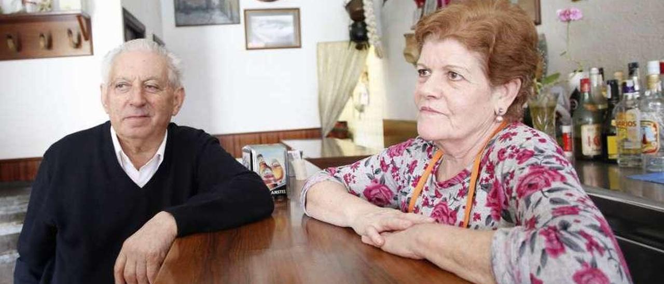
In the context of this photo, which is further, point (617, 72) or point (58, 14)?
point (58, 14)

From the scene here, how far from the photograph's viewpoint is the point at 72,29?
154 inches

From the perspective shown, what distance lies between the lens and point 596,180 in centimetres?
165

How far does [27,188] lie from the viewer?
3654 mm

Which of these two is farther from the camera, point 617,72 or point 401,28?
point 401,28

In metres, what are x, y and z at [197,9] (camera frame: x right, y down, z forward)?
(-1.65, -1.63, 6.44)

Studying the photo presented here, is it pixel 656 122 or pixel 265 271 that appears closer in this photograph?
pixel 265 271

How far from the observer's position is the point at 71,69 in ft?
13.3

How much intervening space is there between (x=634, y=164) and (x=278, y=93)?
5.19 meters

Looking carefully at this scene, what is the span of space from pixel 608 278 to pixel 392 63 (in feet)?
18.0

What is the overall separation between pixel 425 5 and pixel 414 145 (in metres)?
3.14

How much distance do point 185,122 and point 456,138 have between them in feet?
18.9

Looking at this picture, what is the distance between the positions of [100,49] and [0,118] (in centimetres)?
91

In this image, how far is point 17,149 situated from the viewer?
409 centimetres

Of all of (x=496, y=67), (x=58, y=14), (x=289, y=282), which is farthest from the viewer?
(x=58, y=14)

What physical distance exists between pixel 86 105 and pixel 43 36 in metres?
0.59

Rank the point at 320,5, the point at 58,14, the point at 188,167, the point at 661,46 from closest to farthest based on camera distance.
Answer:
the point at 188,167 → the point at 661,46 → the point at 58,14 → the point at 320,5

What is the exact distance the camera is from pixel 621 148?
1.89 meters

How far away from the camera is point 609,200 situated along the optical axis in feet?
4.67

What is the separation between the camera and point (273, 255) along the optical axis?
1051mm

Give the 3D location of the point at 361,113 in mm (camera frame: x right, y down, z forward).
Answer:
(454, -438, 7977)

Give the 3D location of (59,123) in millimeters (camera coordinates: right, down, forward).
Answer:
(-2130, -144, 4105)

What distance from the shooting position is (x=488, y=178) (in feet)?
3.60
